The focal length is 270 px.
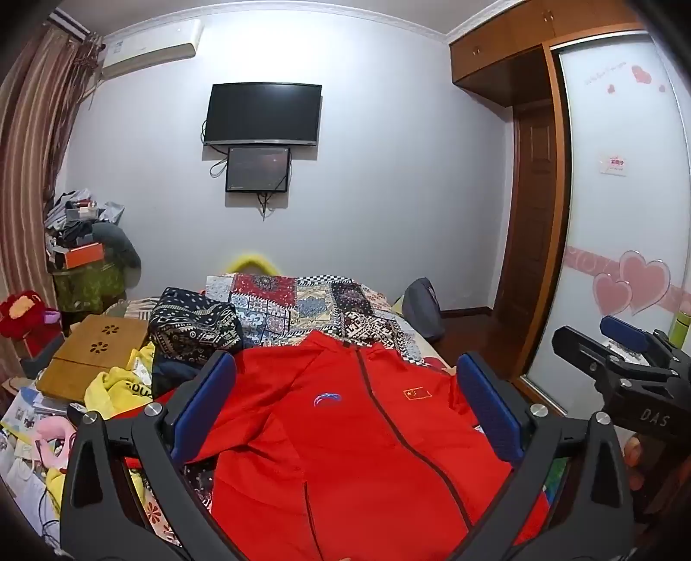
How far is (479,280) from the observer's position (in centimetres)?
228.5

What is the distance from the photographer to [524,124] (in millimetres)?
1677

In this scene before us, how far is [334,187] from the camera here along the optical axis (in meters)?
1.715

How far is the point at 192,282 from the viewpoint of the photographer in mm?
1644

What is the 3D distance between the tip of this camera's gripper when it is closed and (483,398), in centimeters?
7.1

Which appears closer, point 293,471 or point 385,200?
point 293,471

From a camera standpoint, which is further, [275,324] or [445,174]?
[445,174]

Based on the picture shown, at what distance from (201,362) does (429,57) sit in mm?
2466

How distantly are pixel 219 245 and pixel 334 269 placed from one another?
0.825 m

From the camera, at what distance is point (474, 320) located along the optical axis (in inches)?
88.92

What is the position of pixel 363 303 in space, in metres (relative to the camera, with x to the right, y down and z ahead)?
(0.066, 0.098, 0.998)

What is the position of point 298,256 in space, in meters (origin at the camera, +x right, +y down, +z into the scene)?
(-0.324, -0.147, 1.797)

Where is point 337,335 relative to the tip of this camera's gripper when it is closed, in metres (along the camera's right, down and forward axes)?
(-0.025, 0.150, 0.697)

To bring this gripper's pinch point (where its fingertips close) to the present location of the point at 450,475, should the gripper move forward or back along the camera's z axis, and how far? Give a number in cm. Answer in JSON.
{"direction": "forward", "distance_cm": 14.3}

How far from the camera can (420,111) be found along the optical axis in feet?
5.510

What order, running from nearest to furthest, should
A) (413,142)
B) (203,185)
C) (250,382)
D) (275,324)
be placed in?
1. (250,382)
2. (275,324)
3. (203,185)
4. (413,142)

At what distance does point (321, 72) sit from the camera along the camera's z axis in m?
1.429

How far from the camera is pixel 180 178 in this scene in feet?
4.664

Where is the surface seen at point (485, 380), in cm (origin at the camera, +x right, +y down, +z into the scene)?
(5.5, 4.1, 8.9)

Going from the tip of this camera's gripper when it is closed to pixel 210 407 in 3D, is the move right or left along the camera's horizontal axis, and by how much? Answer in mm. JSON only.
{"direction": "left", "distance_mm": 54}

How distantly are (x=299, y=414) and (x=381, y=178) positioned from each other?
65.52 inches

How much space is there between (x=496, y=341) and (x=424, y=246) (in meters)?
0.992

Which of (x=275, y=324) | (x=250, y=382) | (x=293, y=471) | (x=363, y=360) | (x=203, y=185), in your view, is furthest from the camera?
(x=203, y=185)

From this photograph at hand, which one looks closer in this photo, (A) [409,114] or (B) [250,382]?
(B) [250,382]

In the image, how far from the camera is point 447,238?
205.4cm

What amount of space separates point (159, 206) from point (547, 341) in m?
2.520

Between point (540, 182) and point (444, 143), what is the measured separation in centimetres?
88.6
